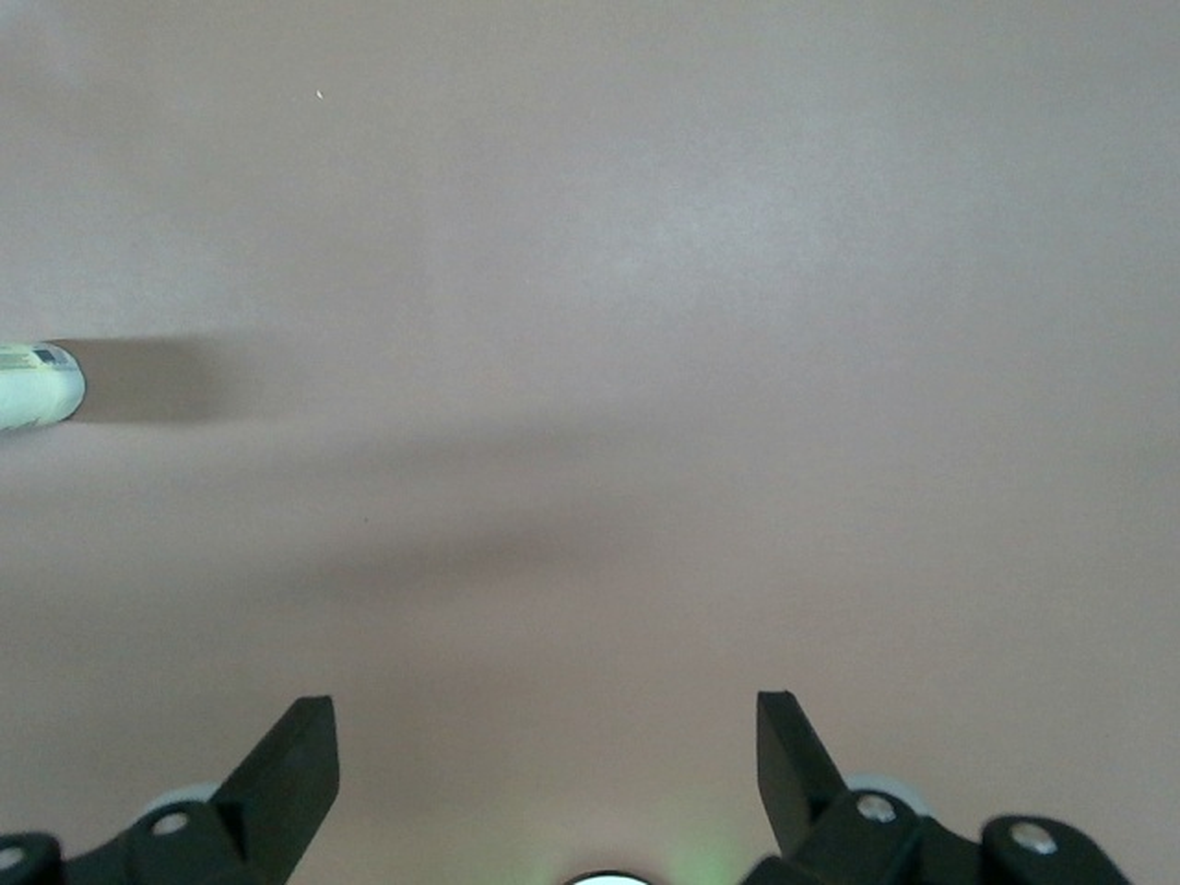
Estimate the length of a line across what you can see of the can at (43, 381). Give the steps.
True size: about 6.9 cm
Edge pixels: (43, 343), (43, 424)
Size in pixels = 424 - 343 = 81 px
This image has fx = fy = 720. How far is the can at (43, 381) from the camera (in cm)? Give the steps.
Distance from the camera = focal length * true size / size in pixels = 720 * 6.9 / 81 = 61.3 cm
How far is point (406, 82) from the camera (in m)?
0.58
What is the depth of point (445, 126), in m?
0.58
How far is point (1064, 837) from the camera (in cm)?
9.2
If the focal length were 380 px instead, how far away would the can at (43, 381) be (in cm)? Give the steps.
Distance from the camera = focal length * true size / size in pixels = 380 * 6.9 / 81 = 32.4 cm
